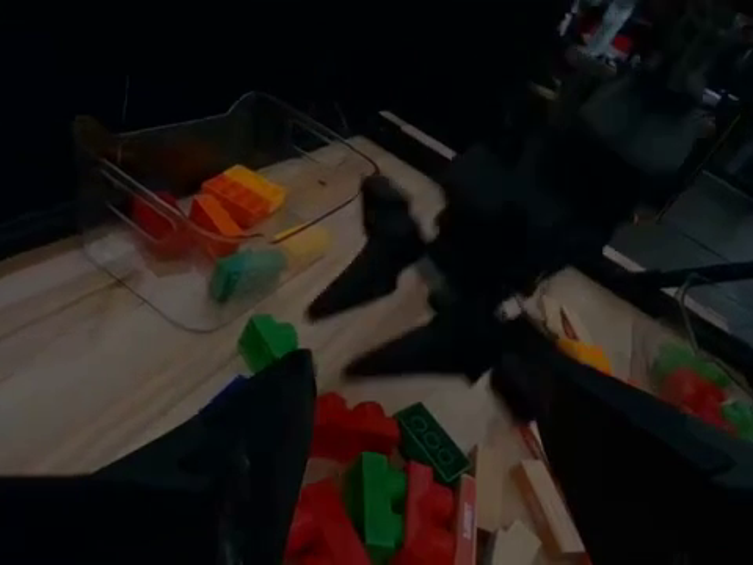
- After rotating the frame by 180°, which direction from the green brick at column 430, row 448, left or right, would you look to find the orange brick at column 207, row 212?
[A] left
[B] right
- B
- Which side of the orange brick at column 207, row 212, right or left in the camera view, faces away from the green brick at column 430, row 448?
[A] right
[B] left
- B
